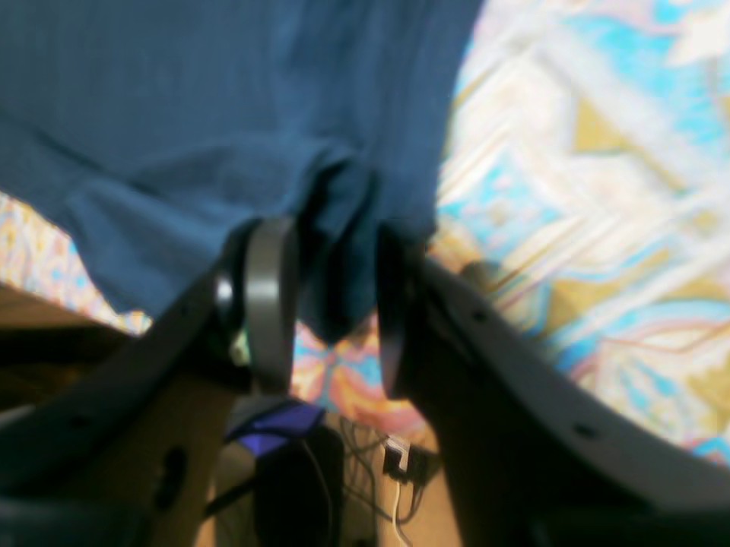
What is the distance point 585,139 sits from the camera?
5.08 inches

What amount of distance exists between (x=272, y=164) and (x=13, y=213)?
33.7 cm

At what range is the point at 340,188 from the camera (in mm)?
148

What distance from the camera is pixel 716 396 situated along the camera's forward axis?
0.12m

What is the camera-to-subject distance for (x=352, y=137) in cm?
15.4

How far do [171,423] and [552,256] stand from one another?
0.12m

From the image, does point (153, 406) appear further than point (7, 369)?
No

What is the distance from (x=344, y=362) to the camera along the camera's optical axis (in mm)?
174

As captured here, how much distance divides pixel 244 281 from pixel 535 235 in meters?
0.09

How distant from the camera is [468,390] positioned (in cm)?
7.5

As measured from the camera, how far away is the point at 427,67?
14.9cm

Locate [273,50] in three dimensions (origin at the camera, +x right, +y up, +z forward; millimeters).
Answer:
(-39, 94, 173)

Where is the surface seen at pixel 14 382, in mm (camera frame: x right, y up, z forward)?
(-770, -240, 843)

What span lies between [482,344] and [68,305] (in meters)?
0.34

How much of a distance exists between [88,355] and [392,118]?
3.959 ft

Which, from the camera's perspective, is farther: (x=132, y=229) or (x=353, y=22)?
(x=132, y=229)

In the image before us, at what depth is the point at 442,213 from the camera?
15.1 cm

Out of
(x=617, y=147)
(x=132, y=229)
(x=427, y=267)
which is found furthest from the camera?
(x=132, y=229)

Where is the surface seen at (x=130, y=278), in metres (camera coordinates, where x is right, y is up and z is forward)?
(-0.123, -0.003, 0.207)

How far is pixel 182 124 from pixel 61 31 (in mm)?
166

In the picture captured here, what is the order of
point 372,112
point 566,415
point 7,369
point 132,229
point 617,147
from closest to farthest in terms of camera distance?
point 566,415 → point 617,147 → point 372,112 → point 132,229 → point 7,369

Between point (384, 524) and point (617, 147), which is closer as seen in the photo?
point (617, 147)

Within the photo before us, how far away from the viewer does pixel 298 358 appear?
0.618ft
